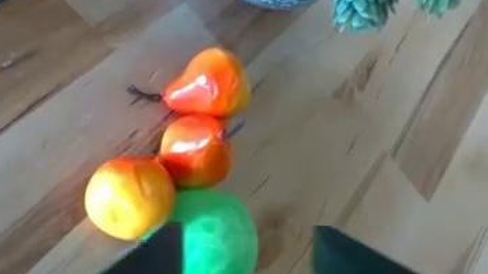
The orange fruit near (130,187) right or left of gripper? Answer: left
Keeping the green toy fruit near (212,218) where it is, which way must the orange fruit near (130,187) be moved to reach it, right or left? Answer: right
